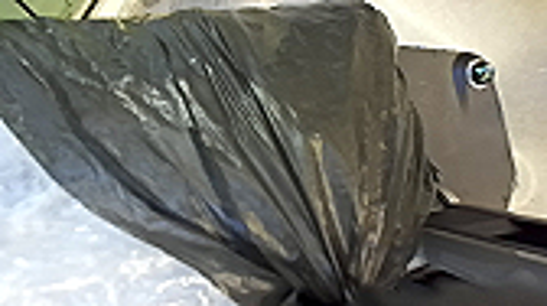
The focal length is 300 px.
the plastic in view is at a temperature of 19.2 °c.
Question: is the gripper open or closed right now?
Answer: i can't tell for sure, since the jaws aren't clearly visible in this view.

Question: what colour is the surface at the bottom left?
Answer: whitish, pale blue

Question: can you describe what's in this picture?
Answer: a dark, crinkled plastic bag is bunched together near the bottom, with a pale surface on the left and a flat greyish-brown piece with a round fitting on the right.

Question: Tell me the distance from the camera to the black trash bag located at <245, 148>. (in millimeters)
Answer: 132 mm

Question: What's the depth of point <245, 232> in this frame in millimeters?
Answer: 126 mm

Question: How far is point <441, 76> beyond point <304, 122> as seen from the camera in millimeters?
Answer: 402 mm

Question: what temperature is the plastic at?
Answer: the plastic is at 19.2 °c.

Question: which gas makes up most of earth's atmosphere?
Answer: nitrogen

